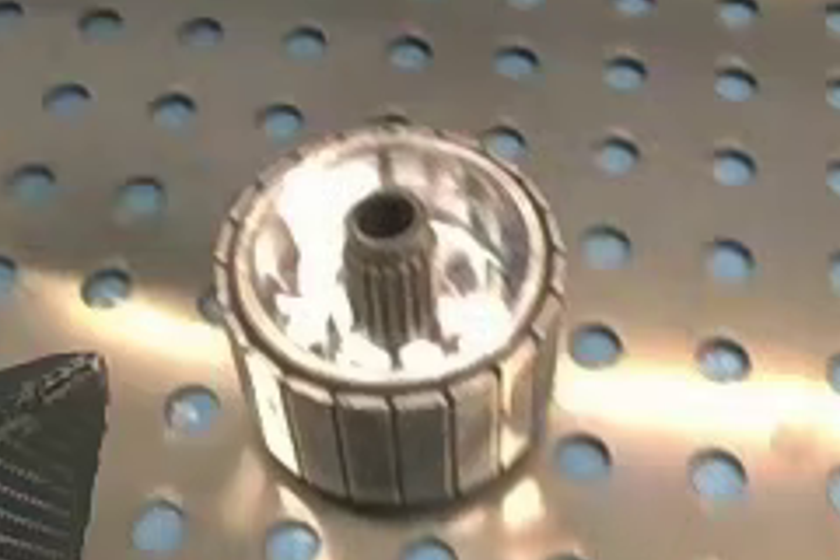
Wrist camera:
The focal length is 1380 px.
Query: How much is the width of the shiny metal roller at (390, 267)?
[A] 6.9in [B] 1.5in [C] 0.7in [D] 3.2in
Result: [B] 1.5in
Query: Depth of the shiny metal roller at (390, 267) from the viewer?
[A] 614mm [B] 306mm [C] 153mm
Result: [C] 153mm
